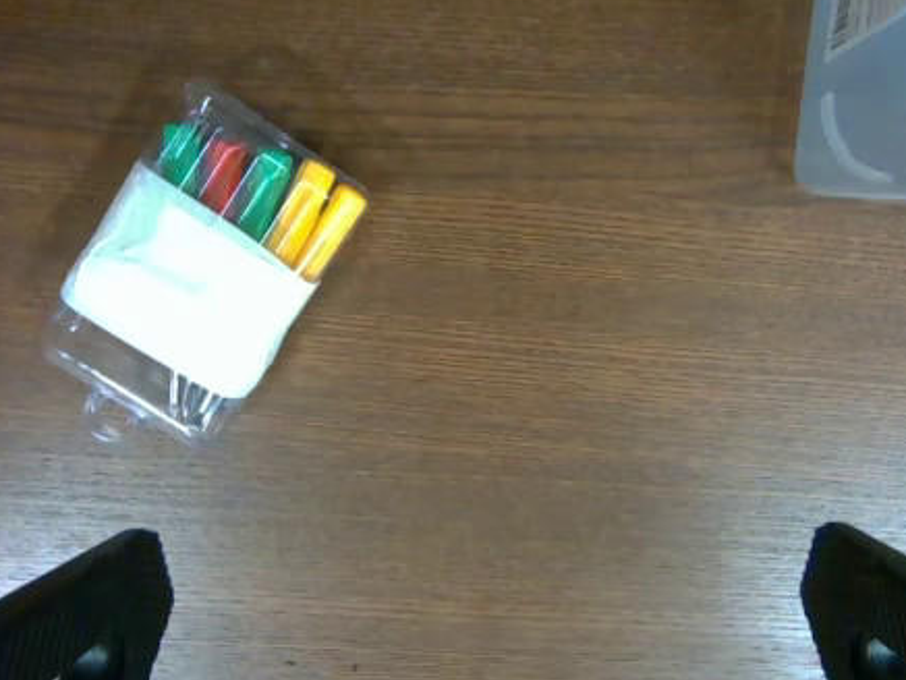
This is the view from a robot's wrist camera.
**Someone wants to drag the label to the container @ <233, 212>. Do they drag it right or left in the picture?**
left

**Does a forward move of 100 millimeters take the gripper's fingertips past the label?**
no

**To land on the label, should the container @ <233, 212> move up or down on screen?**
up

